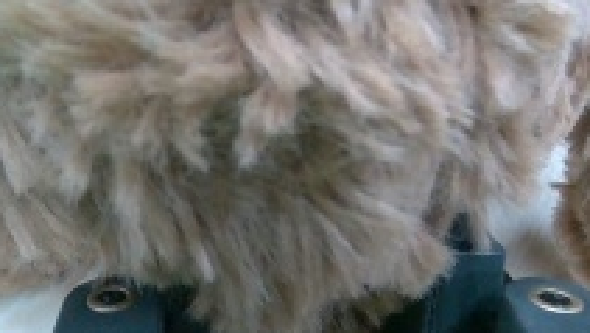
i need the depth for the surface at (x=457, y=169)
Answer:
Roughly 7.2 centimetres.
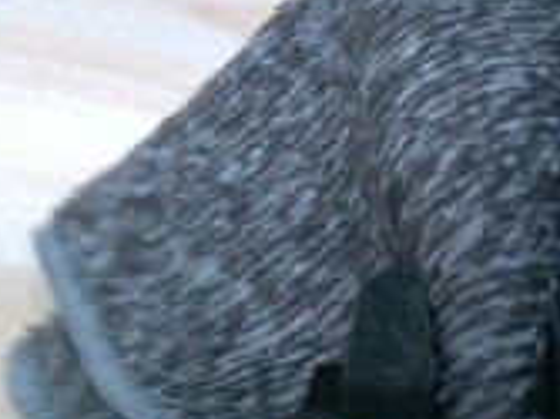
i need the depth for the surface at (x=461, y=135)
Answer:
Roughly 9.5 centimetres.
